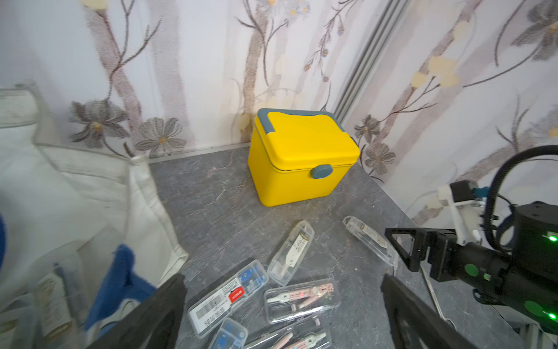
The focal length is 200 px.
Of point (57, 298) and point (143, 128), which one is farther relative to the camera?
point (143, 128)

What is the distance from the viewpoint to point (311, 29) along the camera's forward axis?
472 millimetres

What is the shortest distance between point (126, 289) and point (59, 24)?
351 millimetres

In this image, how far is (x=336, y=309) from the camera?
1.142 ft

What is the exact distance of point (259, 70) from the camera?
0.467m

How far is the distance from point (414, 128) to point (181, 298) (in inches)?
26.23

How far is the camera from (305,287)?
1.147 ft

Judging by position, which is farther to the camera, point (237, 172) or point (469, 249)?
point (237, 172)

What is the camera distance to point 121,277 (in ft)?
0.392

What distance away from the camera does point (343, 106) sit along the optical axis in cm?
72.1

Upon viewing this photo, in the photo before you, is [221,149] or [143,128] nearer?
[143,128]

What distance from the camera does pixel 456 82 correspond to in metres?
0.479

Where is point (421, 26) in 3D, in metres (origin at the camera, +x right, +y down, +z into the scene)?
(0.361, -0.359, 0.511)

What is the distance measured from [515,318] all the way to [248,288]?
0.664 m

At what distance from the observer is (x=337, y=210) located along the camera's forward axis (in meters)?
0.499

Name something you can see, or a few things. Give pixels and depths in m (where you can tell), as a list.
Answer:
- blurred clear case (52, 299)
- yellow lidded box (302, 157): 0.350 m
- bag (75, 195)
- back cases (229, 296): 0.296 m

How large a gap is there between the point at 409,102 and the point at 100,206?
2.301 feet

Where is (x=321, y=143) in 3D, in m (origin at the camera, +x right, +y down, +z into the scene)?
(0.076, -0.054, 0.390)
